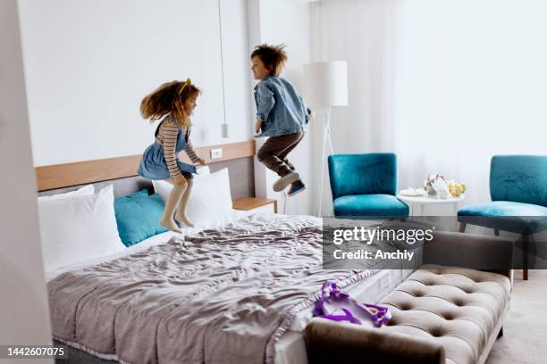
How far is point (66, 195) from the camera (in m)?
3.19
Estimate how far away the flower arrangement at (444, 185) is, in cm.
436.3
